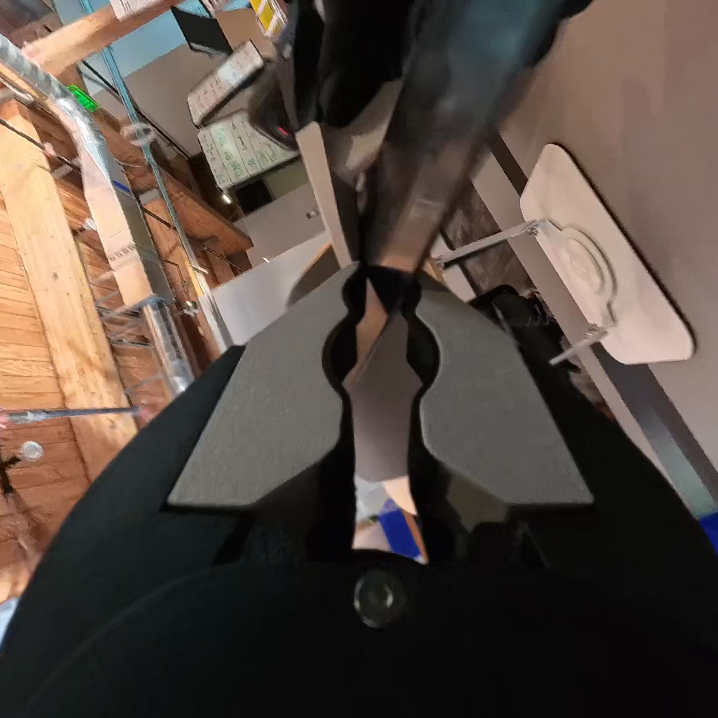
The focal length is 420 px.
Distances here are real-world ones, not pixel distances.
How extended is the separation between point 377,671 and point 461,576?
14mm

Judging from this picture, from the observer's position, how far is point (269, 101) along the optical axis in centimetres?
24.0

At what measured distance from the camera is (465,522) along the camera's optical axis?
0.07 meters

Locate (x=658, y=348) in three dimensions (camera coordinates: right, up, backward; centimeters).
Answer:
(27.9, 1.3, -37.0)

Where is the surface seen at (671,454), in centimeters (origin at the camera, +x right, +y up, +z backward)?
(36.1, -10.4, -47.3)

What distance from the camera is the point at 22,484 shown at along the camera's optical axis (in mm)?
2839

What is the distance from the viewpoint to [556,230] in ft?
1.39

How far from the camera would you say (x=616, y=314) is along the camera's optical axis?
407 mm

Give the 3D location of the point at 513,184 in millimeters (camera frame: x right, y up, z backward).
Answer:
(195, 221, -484)

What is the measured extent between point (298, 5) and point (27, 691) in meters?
0.22

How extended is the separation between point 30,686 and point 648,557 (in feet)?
0.25

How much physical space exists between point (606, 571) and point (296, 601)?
0.04 m

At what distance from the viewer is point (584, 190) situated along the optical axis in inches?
13.48

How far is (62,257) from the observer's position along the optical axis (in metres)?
3.47

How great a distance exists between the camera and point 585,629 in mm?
49

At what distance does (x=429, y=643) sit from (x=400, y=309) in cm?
9.7

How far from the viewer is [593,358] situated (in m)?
0.55
